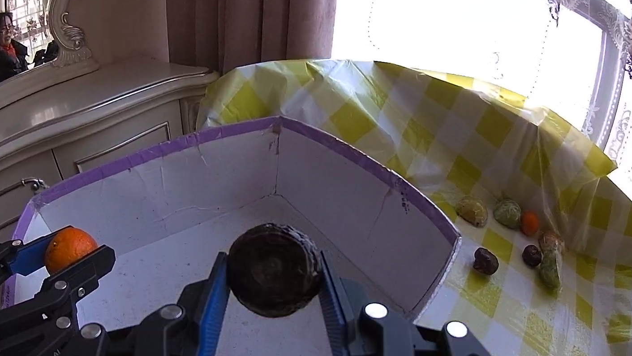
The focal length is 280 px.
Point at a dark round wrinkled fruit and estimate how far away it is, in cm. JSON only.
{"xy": [274, 274], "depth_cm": 10.3}
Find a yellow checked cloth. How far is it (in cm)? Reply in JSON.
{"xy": [458, 136], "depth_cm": 41.1}
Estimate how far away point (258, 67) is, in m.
0.312
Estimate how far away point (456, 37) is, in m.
0.389
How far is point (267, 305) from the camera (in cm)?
10.0
